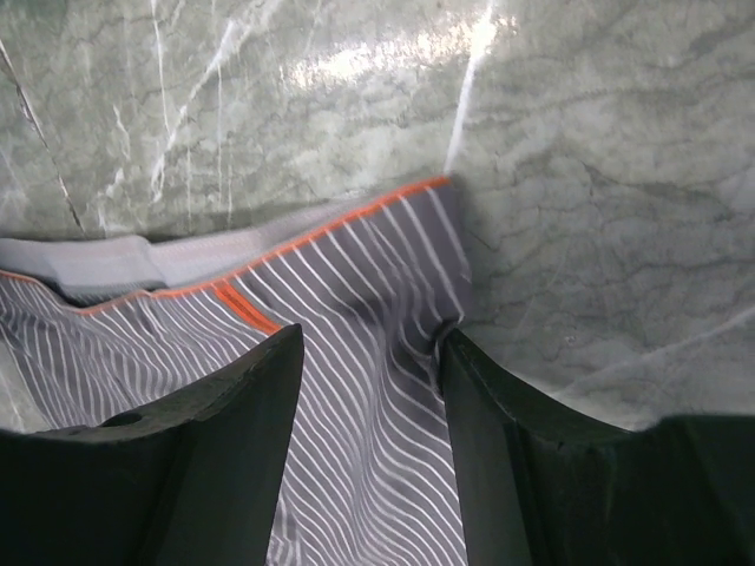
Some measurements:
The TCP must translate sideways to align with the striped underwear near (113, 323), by 12.8 cm left.
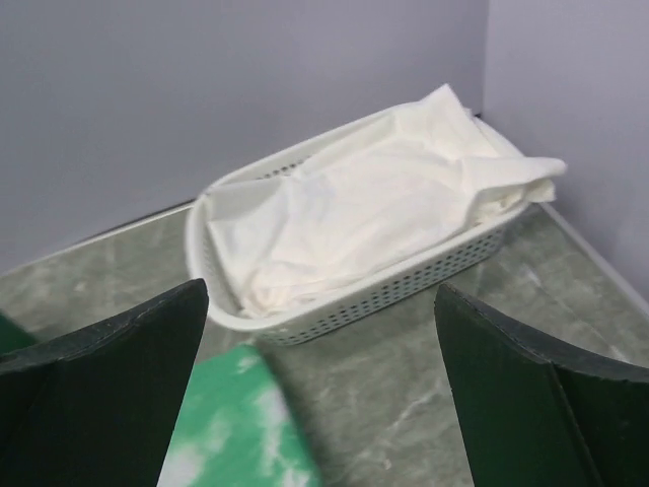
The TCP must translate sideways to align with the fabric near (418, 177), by 9.6 cm right.
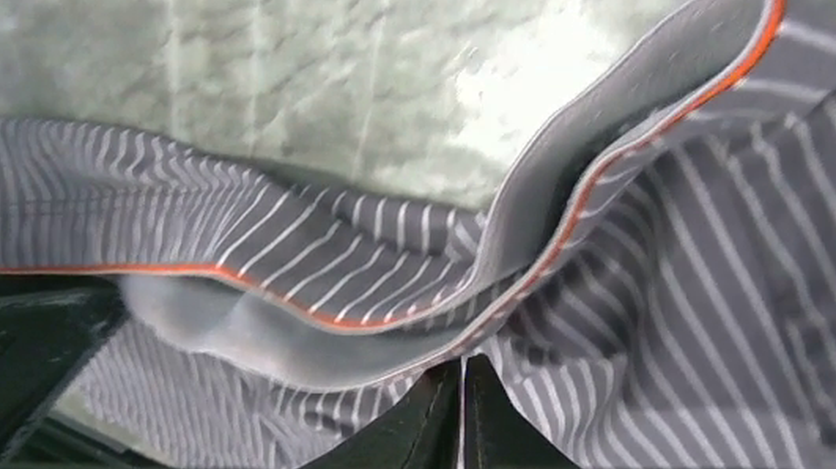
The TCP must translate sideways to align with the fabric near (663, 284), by 4.3 cm right.
